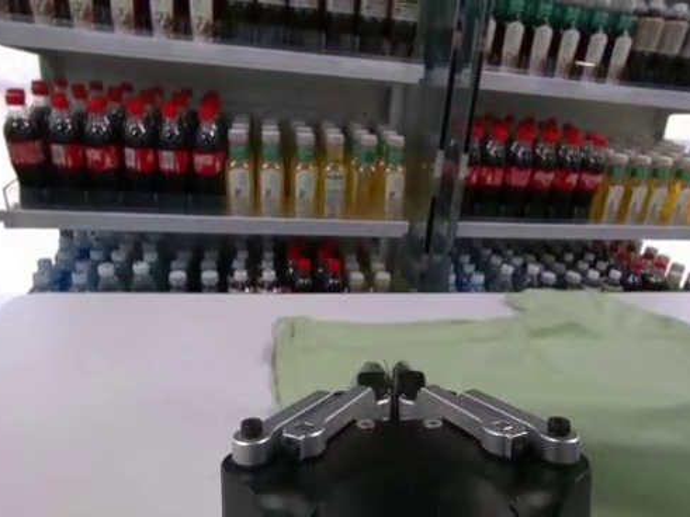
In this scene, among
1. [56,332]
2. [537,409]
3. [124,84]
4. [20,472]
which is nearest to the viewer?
[20,472]

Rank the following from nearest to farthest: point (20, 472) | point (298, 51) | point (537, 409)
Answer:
1. point (20, 472)
2. point (537, 409)
3. point (298, 51)

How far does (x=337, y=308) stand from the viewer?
557 mm

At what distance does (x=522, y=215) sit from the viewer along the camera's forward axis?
121.9cm

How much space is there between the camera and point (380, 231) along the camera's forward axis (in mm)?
1115

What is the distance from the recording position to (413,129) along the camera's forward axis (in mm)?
1096

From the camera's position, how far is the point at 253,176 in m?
1.063

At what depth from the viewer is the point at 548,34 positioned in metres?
1.077

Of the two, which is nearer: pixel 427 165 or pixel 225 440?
pixel 225 440

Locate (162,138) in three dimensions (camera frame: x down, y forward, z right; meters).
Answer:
(-0.253, 0.995, -0.386)

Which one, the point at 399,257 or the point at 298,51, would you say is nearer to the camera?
the point at 298,51

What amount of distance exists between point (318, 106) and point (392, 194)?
39.8 cm

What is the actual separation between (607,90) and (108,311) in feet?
3.887

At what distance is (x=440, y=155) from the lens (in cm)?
100.3

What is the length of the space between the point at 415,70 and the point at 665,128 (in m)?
1.087

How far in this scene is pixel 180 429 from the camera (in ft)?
1.187

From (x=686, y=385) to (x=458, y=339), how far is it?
9.22 inches

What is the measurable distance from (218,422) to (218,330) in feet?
0.444

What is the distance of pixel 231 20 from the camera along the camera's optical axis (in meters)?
0.973

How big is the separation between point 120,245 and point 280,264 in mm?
401

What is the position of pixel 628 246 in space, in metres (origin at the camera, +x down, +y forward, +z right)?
(-0.038, 1.456, 0.916)

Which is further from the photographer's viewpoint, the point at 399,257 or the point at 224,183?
the point at 399,257

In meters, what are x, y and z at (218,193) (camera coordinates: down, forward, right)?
(-0.148, 1.068, -0.287)
